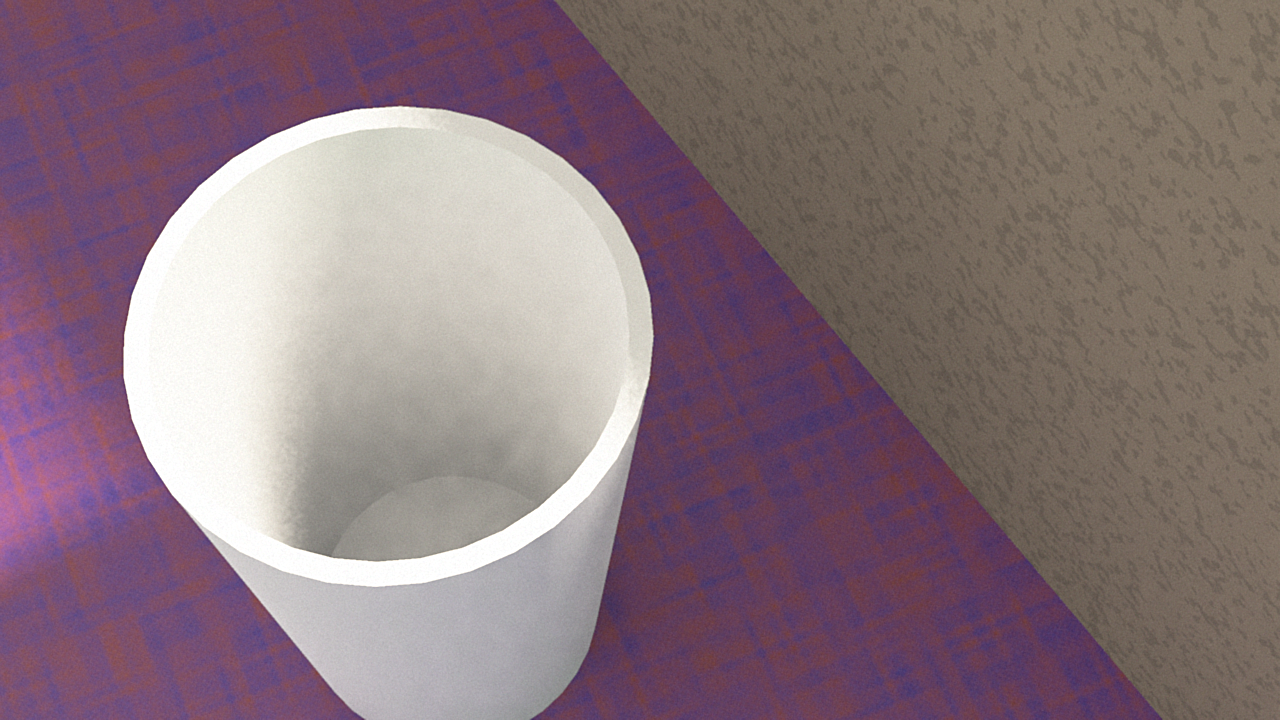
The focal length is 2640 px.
(1) Need depth of the surface at (495, 374) from the camera. Tell me briefly.
Solution: The camera is 39 cm from the surface at (495, 374).
(2) Which of the cup located at (402, 400) or the surface at (174, 284) is the shorter distance from the camera? Tell me briefly.
Solution: That's the surface at (174, 284).
(3) depth from camera for the surface at (822, 630)
Tell me briefly.
Solution: 42 cm, roughly.
(4) Estimate the camera's range to the surface at (1177, 186). Tell me briefly.
Solution: I'd say 30 cm.
(5) Is the surface at (918, 382) nearer than 55 cm to the camera or not? Answer yes or no.
Solution: yes
(6) Looking at this photo, what's the depth of the surface at (1074, 482)? Tell me briefly.
Solution: Around 39 cm.
(7) What's the distance to the surface at (318, 508) from the camera position? Tell me briefly.
Solution: The surface at (318, 508) sits about 41 cm away.
